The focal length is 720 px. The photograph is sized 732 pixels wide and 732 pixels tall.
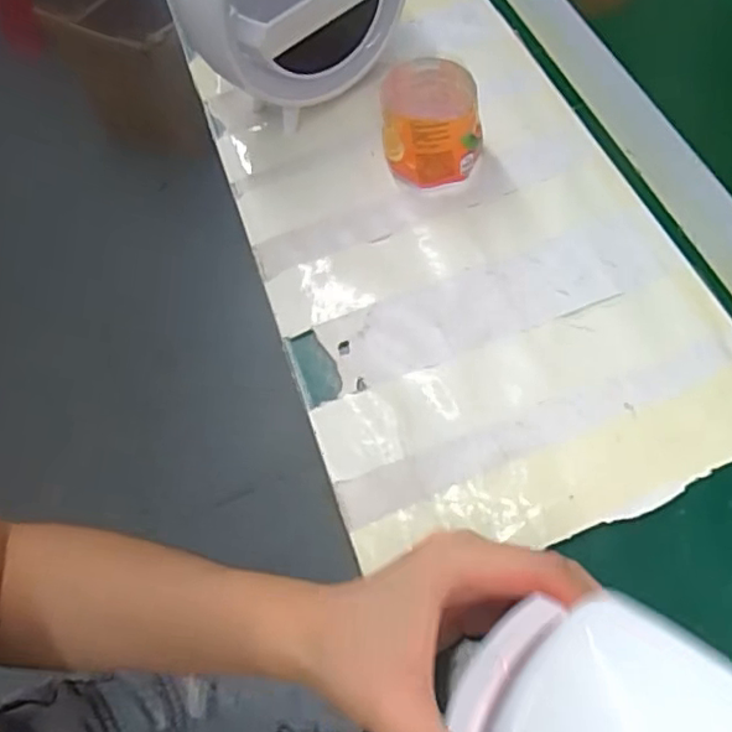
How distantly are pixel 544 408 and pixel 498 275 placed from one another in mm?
87

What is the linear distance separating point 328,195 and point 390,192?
0.133ft

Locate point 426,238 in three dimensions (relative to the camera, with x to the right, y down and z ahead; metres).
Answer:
(0.039, -0.080, 0.439)

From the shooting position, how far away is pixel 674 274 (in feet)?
1.314

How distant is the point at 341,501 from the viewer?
378 millimetres

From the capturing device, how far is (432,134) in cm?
40.5

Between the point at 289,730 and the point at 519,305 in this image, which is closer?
the point at 519,305

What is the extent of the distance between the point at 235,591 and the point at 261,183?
262 mm

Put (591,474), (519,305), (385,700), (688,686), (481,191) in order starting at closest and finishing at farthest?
(688,686)
(385,700)
(591,474)
(519,305)
(481,191)

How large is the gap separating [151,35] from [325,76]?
914mm

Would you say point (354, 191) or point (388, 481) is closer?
point (388, 481)

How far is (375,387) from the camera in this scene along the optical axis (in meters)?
0.396

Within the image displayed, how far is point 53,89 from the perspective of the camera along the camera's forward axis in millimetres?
1813

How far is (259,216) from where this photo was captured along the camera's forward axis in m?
0.467

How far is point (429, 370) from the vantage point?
0.398 meters

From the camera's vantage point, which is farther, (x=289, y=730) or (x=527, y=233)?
(x=289, y=730)

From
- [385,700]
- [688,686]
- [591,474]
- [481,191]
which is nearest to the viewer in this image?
[688,686]

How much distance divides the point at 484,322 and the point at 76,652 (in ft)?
0.889

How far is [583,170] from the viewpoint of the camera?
1.452ft

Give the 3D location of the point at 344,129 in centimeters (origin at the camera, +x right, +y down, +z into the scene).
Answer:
(-1.3, -16.4, 48.4)

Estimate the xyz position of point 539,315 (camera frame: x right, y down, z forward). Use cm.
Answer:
(10.0, -3.0, 40.0)

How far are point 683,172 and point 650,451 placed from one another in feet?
0.640

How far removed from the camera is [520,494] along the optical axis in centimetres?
35.7
